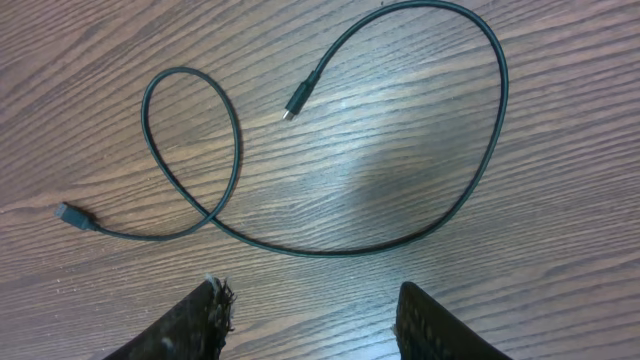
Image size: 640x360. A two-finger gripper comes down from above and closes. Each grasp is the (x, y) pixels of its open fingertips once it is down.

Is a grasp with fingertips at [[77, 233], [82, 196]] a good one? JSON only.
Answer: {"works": true}

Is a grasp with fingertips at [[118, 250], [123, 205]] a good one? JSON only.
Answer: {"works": false, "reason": "misses"}

